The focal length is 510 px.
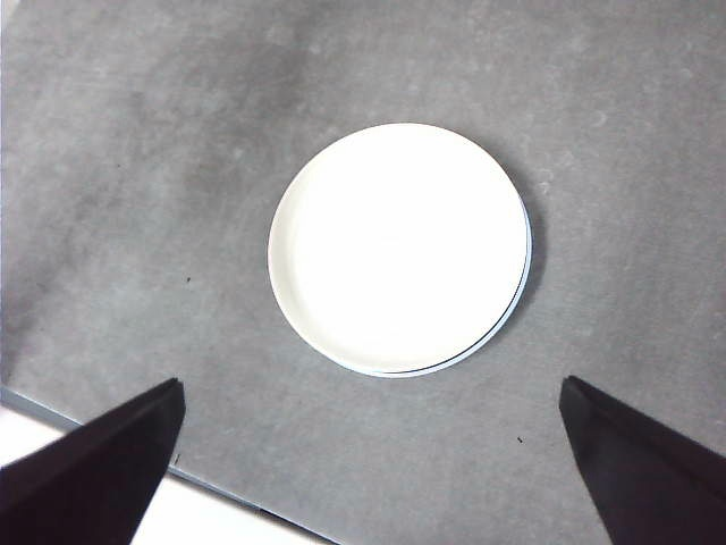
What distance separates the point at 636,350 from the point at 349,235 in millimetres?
231

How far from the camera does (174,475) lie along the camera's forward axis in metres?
0.427

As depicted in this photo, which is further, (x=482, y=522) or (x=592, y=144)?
(x=592, y=144)

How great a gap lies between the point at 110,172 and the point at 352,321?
339mm

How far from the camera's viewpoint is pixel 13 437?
486 mm

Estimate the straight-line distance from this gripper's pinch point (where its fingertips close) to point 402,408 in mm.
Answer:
275

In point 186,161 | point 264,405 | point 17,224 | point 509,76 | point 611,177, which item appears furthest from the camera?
point 17,224

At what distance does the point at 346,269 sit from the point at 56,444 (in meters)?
0.337

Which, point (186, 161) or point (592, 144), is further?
point (186, 161)

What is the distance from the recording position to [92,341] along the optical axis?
19.41 inches

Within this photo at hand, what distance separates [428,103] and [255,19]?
9.52 inches

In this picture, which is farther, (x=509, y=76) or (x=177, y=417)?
(x=509, y=76)

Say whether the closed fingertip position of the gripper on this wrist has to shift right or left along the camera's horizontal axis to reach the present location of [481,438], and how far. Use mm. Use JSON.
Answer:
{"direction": "right", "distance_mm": 76}

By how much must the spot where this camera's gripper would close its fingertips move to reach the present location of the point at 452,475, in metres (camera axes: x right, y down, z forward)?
(0.055, 0.114, 0.237)

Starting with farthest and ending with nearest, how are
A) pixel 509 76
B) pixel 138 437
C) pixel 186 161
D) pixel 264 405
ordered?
pixel 186 161 → pixel 509 76 → pixel 264 405 → pixel 138 437

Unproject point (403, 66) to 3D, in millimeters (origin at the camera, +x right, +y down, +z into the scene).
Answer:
(30, -195, 488)

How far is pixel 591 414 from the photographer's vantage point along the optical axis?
0.106 meters

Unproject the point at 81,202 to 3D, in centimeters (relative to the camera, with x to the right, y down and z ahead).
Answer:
(-31.5, -7.4, 55.8)

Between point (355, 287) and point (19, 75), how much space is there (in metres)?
0.580

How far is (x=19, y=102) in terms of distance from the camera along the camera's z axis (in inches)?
25.64

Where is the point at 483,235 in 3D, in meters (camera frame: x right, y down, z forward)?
(0.088, -0.028, 0.402)

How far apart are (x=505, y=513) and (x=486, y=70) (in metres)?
0.360

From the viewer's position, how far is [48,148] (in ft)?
1.981

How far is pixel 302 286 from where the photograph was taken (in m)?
0.428

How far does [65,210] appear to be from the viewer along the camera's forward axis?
0.561 meters

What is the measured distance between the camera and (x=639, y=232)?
14.77 inches

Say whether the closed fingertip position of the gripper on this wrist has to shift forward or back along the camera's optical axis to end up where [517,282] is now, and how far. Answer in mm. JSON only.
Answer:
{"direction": "forward", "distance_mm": 246}
